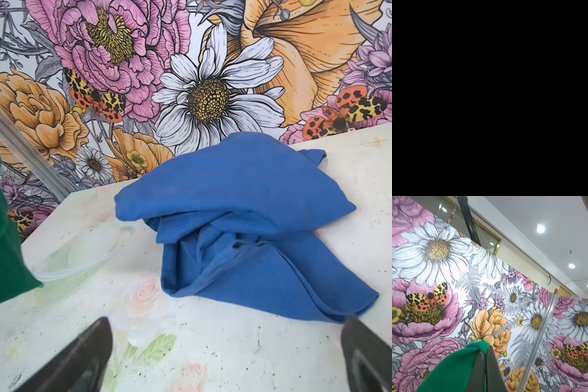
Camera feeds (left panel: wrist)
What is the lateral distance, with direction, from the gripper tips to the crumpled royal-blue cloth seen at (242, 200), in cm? Right 2.1 cm
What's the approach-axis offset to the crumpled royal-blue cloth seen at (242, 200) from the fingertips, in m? 0.177 m
